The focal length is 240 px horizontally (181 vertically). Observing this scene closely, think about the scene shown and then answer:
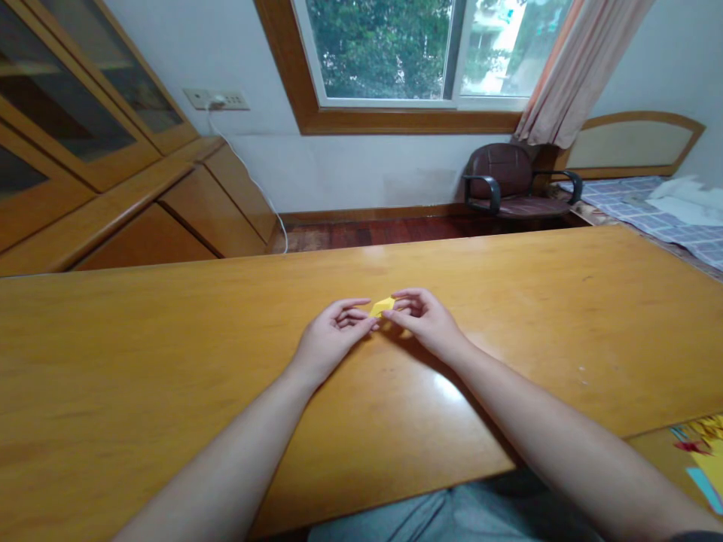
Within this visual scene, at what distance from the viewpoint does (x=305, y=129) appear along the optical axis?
1.361 meters

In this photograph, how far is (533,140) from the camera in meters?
1.213

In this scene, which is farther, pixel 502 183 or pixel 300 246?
pixel 300 246

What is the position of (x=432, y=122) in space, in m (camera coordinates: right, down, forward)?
(0.405, -1.138, 1.291)

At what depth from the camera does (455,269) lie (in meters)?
0.454

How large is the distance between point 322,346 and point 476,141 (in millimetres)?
1773

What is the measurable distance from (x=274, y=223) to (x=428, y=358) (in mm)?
1693

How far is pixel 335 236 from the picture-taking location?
1.778 metres

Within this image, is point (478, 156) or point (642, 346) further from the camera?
point (478, 156)

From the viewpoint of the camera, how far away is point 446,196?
167.5 centimetres

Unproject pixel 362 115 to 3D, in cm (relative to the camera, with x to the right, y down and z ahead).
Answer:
(0.9, -111.4, 129.0)

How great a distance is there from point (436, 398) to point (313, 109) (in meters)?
1.669

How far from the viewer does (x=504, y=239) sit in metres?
0.507

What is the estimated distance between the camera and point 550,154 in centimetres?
126.4

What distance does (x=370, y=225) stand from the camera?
1.763 m

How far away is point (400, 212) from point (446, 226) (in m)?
0.405

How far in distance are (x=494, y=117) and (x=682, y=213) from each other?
126.7 centimetres

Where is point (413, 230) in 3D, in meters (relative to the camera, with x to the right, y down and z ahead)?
(0.386, -0.407, 1.720)

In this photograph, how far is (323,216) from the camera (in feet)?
6.179

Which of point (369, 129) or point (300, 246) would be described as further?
point (300, 246)

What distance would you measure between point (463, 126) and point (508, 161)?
385 millimetres
